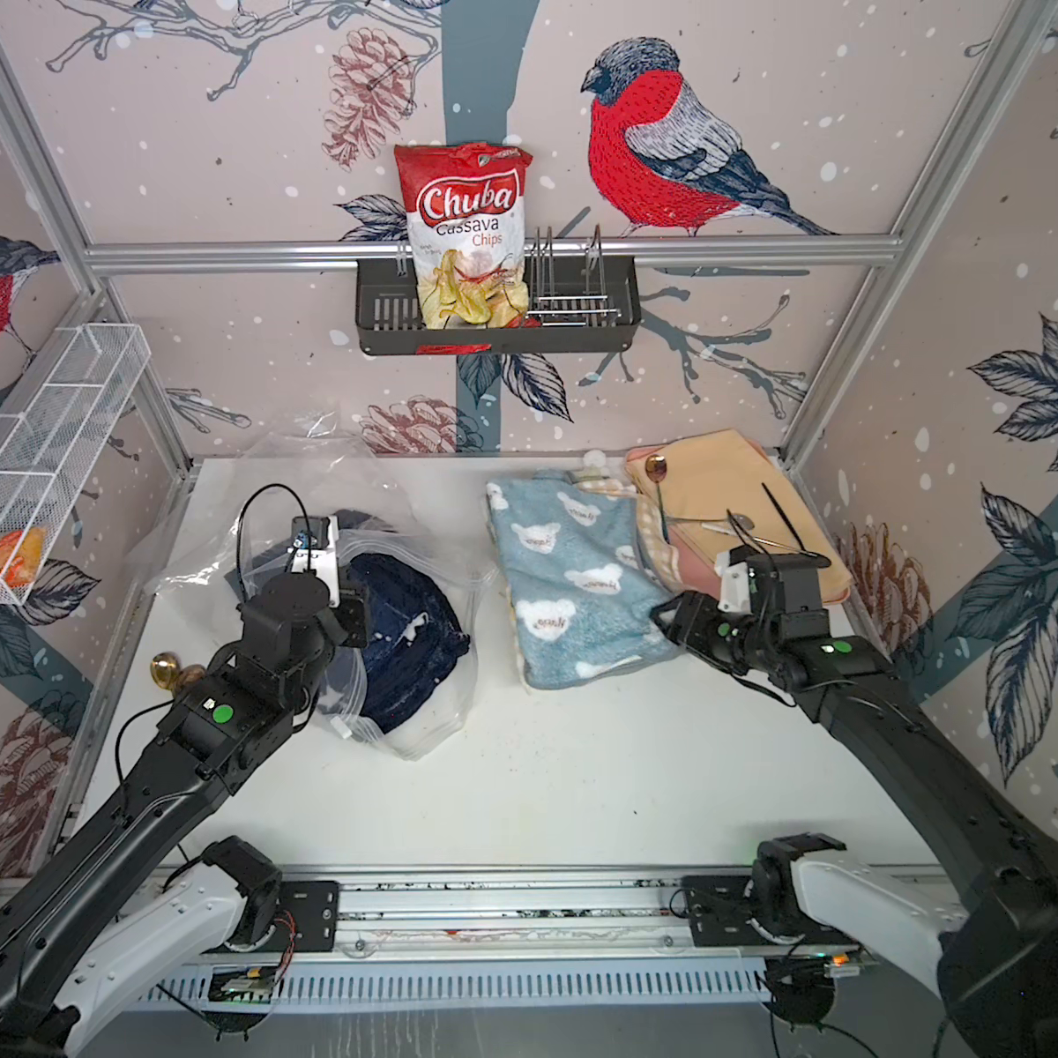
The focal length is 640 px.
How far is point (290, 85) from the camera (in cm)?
81.0
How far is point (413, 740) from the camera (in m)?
0.88
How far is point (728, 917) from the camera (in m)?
0.74
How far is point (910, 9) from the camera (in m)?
0.75
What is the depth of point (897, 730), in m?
0.51
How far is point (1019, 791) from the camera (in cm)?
78.6
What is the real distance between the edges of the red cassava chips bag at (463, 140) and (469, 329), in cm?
23.8
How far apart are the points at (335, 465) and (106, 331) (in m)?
0.43
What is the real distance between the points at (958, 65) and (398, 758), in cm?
111.3
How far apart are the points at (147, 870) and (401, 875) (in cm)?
39.8
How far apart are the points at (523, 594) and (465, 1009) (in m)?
0.46
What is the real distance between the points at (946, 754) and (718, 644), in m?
0.25
